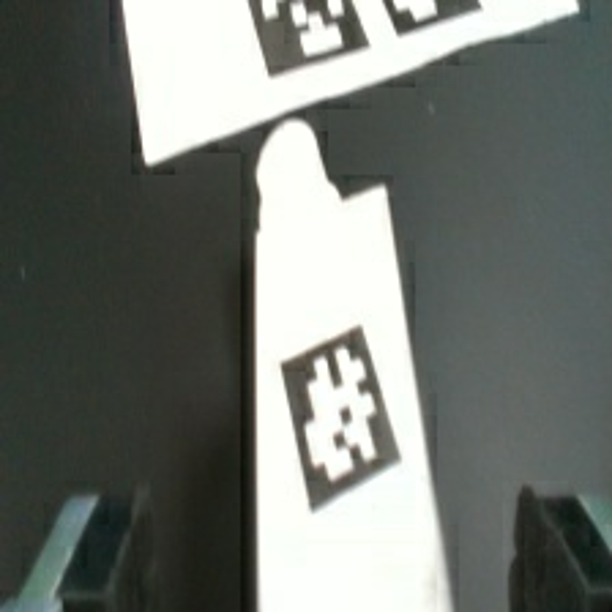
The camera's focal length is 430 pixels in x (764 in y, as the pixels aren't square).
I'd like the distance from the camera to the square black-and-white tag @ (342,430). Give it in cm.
8.7
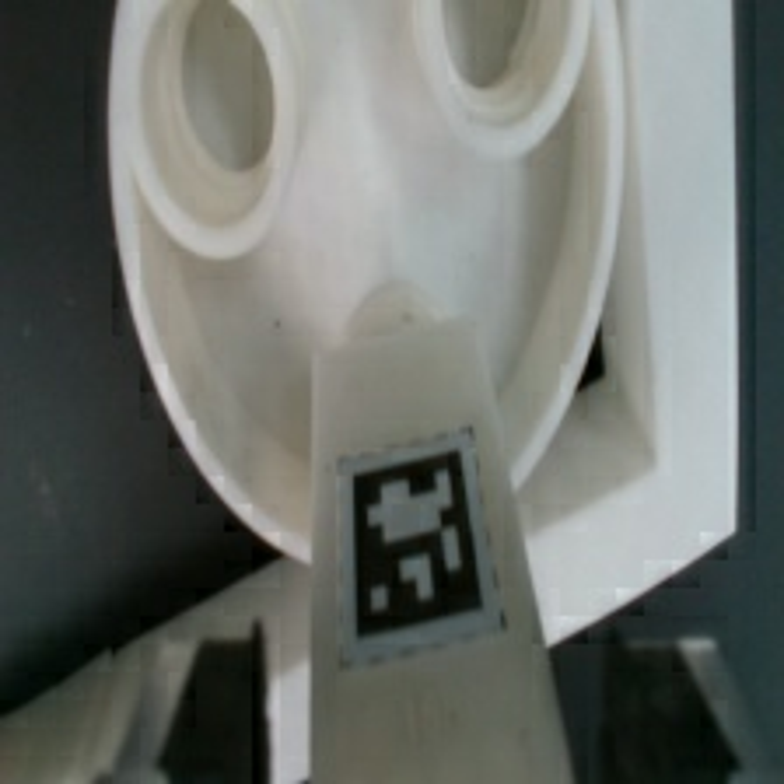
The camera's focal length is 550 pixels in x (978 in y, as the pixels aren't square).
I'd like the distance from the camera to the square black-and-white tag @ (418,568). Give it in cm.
9.2
